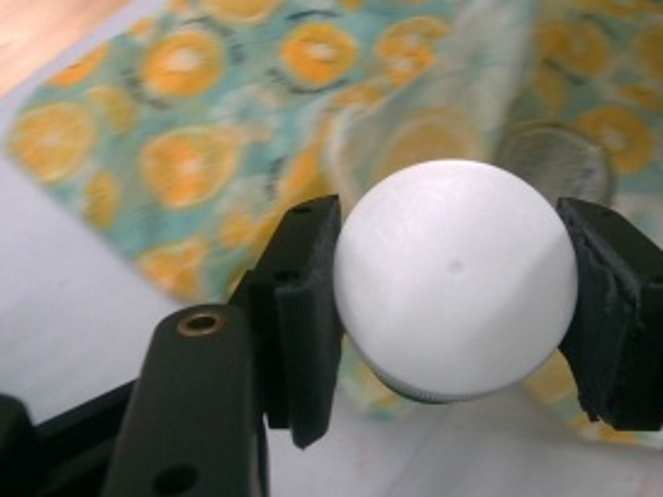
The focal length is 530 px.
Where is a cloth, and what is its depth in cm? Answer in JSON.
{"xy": [254, 103], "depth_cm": 30.3}
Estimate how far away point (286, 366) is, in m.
0.084
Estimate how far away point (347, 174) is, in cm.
19.8
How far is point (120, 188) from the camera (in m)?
0.271
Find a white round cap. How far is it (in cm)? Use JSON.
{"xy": [452, 264], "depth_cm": 9.8}
